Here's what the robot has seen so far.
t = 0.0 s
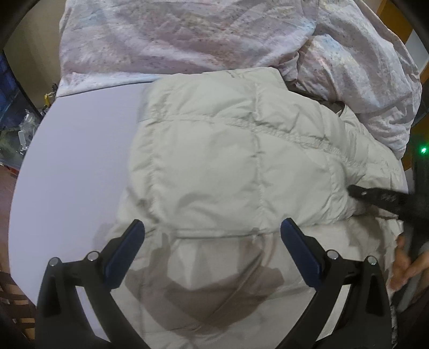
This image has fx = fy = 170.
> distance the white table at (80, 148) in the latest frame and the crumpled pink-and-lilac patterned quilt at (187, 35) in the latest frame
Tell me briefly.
Around 24.8 cm, point to point.
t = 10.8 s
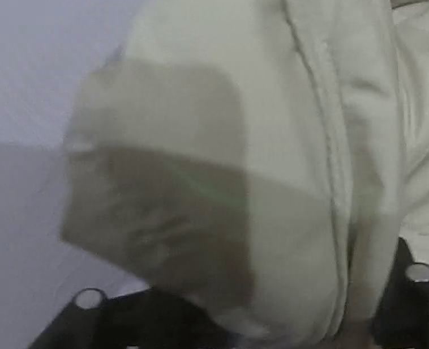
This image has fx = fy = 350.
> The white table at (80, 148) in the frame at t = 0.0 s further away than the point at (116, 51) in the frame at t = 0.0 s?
no
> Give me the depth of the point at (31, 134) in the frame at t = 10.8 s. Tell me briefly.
I'd say 15.8 cm.
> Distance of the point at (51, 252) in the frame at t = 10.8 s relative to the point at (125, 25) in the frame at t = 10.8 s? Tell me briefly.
About 12.3 cm apart.
